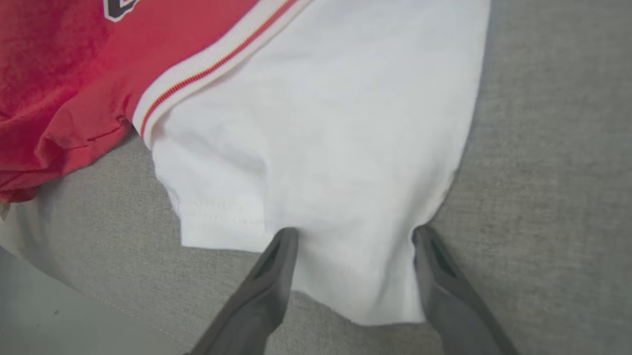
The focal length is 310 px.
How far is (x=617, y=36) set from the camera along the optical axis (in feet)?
0.21

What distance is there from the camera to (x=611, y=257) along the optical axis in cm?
6.1

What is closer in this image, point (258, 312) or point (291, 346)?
point (258, 312)

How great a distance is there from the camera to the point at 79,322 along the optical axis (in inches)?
35.40

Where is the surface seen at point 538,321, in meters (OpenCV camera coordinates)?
(0.055, 0.036, 0.068)

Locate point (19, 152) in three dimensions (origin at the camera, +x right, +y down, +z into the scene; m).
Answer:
(-0.192, -0.016, 0.219)

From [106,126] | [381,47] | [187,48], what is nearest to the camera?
[381,47]

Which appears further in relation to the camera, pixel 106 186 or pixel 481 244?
pixel 106 186

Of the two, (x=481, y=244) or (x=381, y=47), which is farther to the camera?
(x=381, y=47)

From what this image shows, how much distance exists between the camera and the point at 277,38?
0.405 ft

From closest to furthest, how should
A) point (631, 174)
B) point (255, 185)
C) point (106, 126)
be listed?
point (631, 174)
point (255, 185)
point (106, 126)

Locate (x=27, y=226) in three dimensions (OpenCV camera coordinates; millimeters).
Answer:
(-250, 43, 288)

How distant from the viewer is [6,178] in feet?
0.77

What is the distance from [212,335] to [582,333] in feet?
0.28

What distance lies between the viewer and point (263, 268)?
0.09 m

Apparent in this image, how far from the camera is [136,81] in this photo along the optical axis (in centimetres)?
16.2

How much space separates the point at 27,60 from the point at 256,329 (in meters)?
0.24

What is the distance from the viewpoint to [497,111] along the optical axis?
0.260ft

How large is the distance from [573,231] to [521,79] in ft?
0.13

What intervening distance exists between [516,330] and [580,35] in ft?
0.24

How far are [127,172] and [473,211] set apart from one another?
179 mm

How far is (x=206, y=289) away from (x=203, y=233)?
0.085ft

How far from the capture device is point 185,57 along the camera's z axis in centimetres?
14.6
